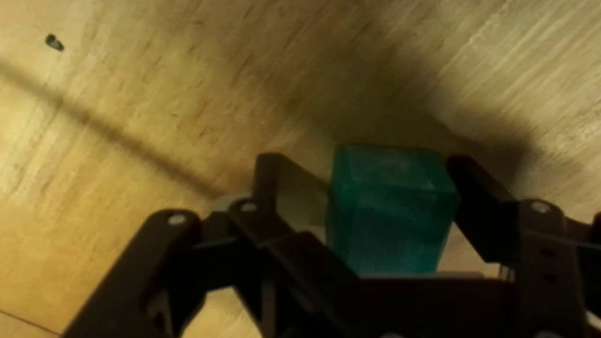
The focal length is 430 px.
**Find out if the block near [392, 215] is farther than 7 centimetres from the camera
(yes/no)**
yes

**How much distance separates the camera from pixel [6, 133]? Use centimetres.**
15.4 centimetres

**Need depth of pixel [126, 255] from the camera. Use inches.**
4.0 inches

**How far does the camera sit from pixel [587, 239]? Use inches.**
4.7 inches

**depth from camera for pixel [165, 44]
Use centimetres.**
13.7 centimetres

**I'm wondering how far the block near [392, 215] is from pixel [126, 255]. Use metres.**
0.083 metres

